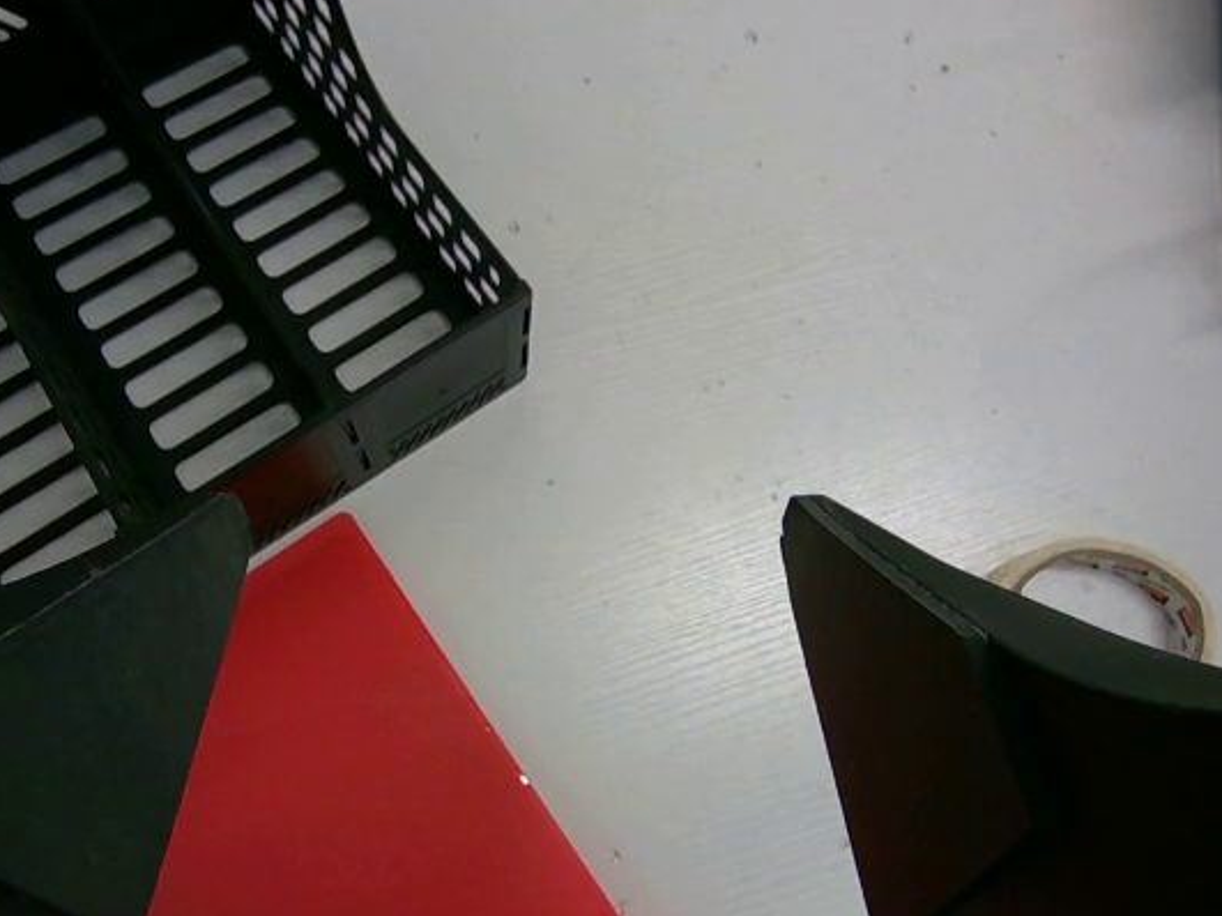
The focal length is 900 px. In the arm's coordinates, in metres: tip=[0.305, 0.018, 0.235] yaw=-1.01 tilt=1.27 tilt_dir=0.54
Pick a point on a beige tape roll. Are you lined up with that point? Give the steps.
Beige tape roll: at (1147, 571)
Spot straight below the gripper: (507, 671)
Gap right in the image ≈ 0.283 m
Gap up in the image ≈ 0.041 m
Image right, in the arm's axes = (cos(yaw), sin(yaw)) = (cos(-1.01), sin(-1.01)) = (0.532, -0.847)
Image up, in the arm's axes = (-sin(yaw), cos(yaw)) = (0.847, 0.532)
Move = gap right × image right + gap up × image up = 0.283 × (0.532, -0.847) + 0.041 × (0.847, 0.532) = (0.185, -0.218) m
Goal = tip + move = (0.305, 0.018) + (0.185, -0.218) = (0.490, -0.200) m
Distance to move = √(0.185² + (-0.218)²) = 0.286 m
Lined up (within 0.02 m)? 0.286 ≥ 0.02, so no
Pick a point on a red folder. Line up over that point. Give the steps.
Red folder: at (360, 818)
Spot straight below the gripper: (507, 671)
Gap right in the image ≈ -0.056 m
Gap up in the image ≈ -0.056 m
Image right, in the arm's axes = (cos(yaw), sin(yaw)) = (cos(-1.01), sin(-1.01)) = (0.532, -0.847)
Image up, in the arm's axes = (-sin(yaw), cos(yaw)) = (0.847, 0.532)
Move = gap right × image right + gap up × image up = -0.056 × (0.532, -0.847) + (-0.056) × (0.847, 0.532) = (-0.077, 0.018) m
Goal = tip + move = (0.305, 0.018) + (-0.077, 0.018) = (0.228, 0.036) m
Distance to move = √((-0.077)² + 0.018²) = 0.079 m
Already lined up (within 0.02 m)? 0.079 ≥ 0.02, so no
